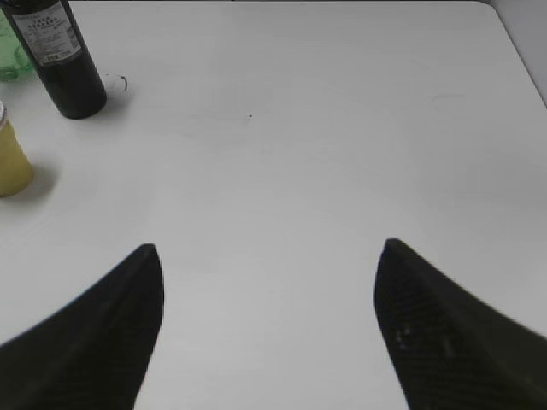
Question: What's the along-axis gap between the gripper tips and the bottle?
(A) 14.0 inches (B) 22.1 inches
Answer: (A)

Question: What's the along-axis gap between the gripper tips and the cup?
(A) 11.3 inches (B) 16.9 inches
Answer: (A)

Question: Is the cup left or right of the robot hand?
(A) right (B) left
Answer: (B)

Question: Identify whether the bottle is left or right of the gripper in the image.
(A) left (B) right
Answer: (A)

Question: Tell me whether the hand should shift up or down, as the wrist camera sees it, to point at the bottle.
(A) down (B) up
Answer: (B)

